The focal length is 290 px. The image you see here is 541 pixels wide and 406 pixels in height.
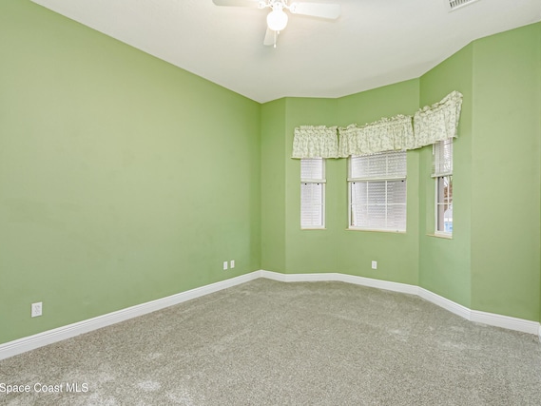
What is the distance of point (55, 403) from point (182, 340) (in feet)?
3.28

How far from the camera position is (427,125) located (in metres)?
3.68

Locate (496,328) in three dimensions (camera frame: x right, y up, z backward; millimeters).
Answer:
(2240, -1244, -2918)

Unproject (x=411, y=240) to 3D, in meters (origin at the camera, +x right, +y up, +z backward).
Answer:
(1.96, -0.52, -4.08)

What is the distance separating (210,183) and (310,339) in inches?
95.2

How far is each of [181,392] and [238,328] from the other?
1.03 meters

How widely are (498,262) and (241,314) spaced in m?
2.73

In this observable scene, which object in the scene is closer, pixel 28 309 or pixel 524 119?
pixel 28 309

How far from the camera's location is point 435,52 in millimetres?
3309

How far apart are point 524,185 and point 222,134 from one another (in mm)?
3581

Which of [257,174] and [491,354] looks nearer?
[491,354]

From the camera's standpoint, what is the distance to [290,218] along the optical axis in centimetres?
468

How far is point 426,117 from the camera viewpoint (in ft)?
12.1

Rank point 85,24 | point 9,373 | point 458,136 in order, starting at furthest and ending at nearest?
1. point 458,136
2. point 85,24
3. point 9,373

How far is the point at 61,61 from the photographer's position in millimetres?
2584

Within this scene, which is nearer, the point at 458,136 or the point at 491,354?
the point at 491,354

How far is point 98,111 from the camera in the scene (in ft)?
9.36

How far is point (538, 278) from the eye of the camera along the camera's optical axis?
2.82m

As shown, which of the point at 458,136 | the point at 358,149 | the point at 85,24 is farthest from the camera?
the point at 358,149

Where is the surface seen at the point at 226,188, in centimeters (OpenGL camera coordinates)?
(-66, 21, -436)

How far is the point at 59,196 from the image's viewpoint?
2.57 metres

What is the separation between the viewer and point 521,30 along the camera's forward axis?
2.86 m

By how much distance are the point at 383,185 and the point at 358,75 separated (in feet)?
5.29
